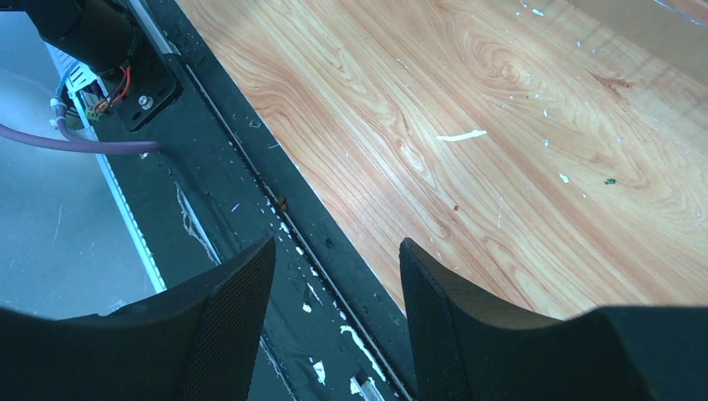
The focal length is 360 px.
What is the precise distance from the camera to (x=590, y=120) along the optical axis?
230 mm

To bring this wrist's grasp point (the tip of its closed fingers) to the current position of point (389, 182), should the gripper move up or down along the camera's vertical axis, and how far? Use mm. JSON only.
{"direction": "up", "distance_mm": 31}

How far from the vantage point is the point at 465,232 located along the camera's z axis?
240 millimetres

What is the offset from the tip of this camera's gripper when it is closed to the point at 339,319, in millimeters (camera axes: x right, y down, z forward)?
(-2, 67, 106)

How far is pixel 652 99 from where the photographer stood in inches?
8.74

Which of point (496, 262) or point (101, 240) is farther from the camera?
point (101, 240)

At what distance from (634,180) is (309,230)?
21.7 centimetres

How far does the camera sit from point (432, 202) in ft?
0.824

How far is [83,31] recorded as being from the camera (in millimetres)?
314

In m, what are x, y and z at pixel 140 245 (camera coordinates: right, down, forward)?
(-0.189, 0.042, 0.321)

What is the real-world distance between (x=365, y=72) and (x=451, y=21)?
76 millimetres

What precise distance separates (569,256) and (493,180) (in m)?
0.065

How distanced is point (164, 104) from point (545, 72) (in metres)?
0.331

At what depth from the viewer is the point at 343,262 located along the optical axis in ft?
0.872

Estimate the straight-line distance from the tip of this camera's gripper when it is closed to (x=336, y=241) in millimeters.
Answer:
122

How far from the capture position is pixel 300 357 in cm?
25.6

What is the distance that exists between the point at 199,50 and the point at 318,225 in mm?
228

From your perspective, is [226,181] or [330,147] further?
[226,181]

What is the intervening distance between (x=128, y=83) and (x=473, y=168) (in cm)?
34.5

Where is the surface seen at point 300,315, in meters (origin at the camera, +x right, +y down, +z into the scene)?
(-0.037, 0.086, 0.264)

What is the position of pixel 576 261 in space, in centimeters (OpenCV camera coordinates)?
(13.7, 3.8, 21.6)

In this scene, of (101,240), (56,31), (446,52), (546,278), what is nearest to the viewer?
(546,278)

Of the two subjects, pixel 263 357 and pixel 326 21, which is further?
pixel 326 21

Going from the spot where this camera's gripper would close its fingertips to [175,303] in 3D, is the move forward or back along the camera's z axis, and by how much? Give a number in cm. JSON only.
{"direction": "back", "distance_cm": 7.0}

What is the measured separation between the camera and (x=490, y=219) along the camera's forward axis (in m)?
0.237

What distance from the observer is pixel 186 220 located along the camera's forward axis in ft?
1.020

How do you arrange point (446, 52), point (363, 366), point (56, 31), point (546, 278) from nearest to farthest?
point (546, 278) < point (363, 366) < point (446, 52) < point (56, 31)
